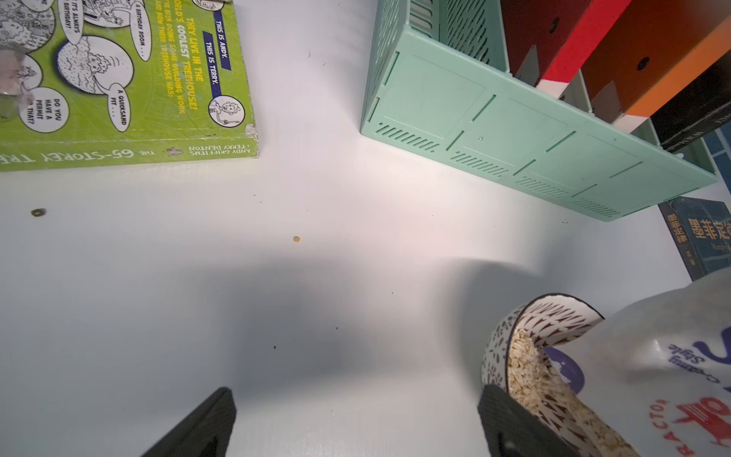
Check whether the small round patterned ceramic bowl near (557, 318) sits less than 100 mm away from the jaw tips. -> No
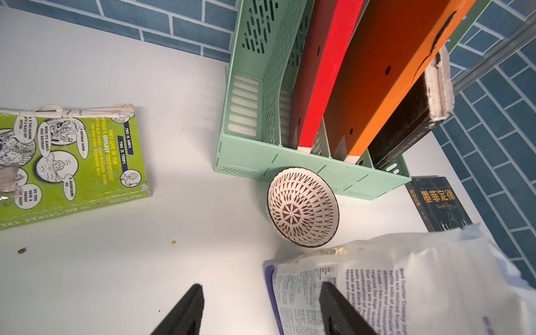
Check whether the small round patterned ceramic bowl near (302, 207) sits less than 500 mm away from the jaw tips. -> Yes
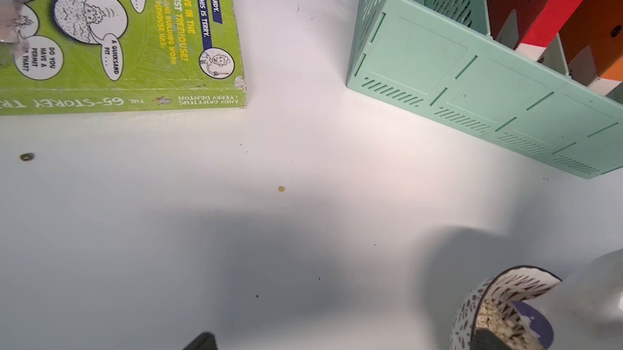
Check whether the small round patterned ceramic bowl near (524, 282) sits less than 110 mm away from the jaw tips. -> No
